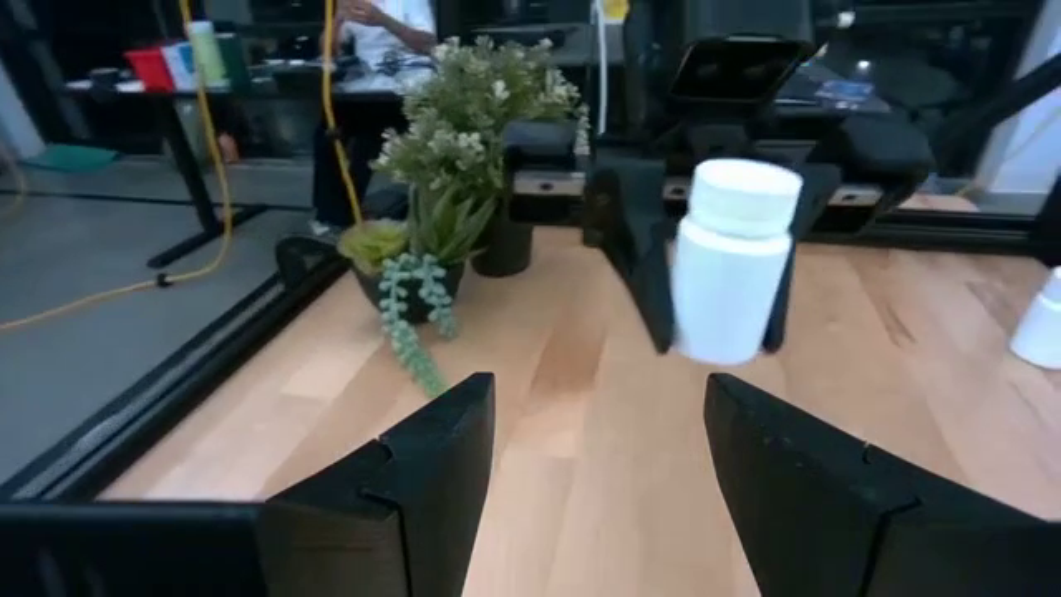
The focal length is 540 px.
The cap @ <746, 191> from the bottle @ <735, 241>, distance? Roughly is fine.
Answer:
That's roughly 2 cm.
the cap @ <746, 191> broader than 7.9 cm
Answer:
no
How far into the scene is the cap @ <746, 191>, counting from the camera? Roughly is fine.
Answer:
I'd say 18 cm.
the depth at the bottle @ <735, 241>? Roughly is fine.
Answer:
Around 19 cm.
